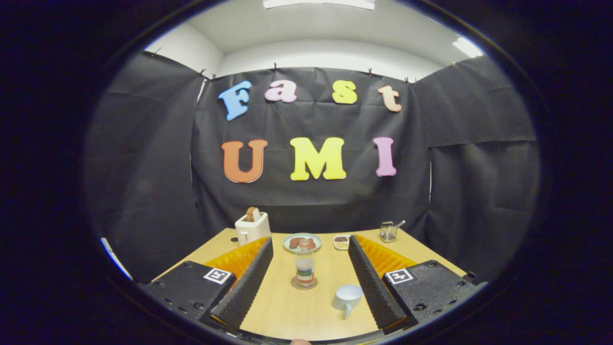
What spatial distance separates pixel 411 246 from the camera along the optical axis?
1.951 feet

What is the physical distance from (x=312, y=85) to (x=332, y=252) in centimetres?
121.5

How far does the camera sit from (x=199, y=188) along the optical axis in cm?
92.0

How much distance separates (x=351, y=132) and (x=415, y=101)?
2.560 feet

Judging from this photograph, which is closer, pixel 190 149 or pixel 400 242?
pixel 400 242

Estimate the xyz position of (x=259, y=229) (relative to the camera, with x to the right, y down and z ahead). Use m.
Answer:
(-0.244, 0.277, 0.688)

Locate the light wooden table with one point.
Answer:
(287,311)

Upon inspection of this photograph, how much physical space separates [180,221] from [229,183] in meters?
0.479

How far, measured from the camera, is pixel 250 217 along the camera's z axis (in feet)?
2.396

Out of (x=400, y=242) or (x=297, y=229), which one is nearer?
(x=400, y=242)

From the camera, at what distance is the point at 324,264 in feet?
1.809

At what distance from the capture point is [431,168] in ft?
3.271

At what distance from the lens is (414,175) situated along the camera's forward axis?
101.3cm

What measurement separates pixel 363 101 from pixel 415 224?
46.86 inches

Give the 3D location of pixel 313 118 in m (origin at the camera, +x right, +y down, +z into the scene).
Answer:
(0.020, -0.462, 0.973)

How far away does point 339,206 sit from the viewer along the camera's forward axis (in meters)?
0.976

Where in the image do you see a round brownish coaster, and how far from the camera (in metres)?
(295,285), 0.411 metres

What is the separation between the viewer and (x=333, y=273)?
478mm
